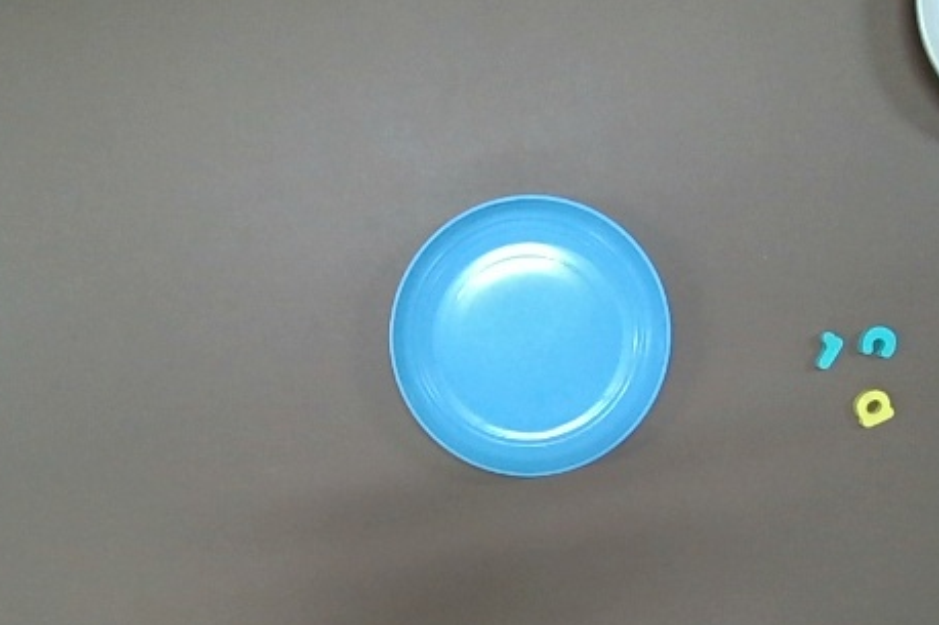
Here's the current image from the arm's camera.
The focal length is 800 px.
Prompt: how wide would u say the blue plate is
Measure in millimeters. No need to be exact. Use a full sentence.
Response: The span of the blue plate from edge to edge is 197 mm.

